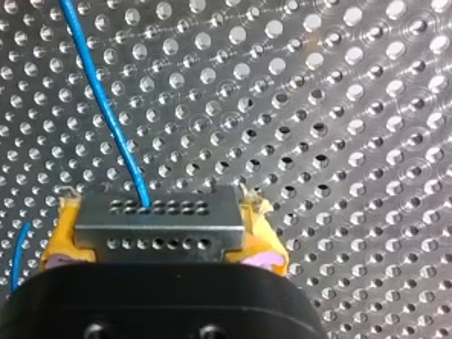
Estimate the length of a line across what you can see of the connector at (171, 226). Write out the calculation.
Physical span ≈ 4.3 cm
Opposite edges: (72, 233), (241, 222)
Span in pixels = √((241 - 72)² + (233 - 222)²) = 169 px
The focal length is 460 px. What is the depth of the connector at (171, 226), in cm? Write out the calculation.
Depth = focal length × physical span / span in pixels = 460 × 4.3 / 169 = 11.7 cm
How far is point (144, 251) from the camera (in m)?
0.118
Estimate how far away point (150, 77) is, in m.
0.287
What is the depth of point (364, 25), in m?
0.240
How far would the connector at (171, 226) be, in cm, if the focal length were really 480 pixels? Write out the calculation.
Depth = focal length × physical span / span in pixels = 480 × 4.3 / 169 = 12.2 cm
